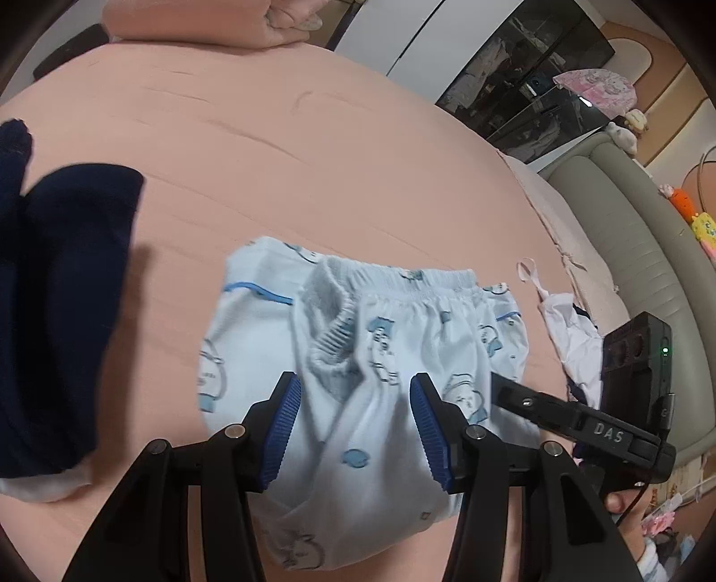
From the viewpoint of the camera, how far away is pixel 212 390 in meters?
0.113

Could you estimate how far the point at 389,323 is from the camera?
0.145 meters

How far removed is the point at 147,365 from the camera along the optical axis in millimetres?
108

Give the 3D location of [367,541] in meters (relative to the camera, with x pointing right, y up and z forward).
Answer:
(0.006, -0.109, 0.092)

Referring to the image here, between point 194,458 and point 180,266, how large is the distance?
11.9cm

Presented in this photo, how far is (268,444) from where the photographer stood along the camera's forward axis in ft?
0.243

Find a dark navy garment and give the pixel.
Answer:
[57, 291]

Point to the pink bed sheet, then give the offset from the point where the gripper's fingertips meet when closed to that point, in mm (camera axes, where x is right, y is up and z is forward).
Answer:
[312, 157], offset (-46, 192, 131)

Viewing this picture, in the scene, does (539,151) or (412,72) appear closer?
(412,72)

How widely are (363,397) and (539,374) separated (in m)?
0.272

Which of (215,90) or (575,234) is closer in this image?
(215,90)

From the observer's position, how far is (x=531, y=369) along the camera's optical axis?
0.266 m

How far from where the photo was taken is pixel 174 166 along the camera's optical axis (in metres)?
0.172

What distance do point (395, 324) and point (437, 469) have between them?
3.34 inches

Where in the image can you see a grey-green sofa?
(627,232)

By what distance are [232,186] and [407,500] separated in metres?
0.240

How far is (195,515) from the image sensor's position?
0.084m

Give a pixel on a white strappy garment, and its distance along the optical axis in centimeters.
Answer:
(568, 330), 34.8 centimeters

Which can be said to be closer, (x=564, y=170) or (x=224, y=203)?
(x=224, y=203)

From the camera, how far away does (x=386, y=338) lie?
0.460ft

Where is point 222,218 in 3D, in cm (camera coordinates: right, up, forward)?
(-9.5, 6.1, 17.3)
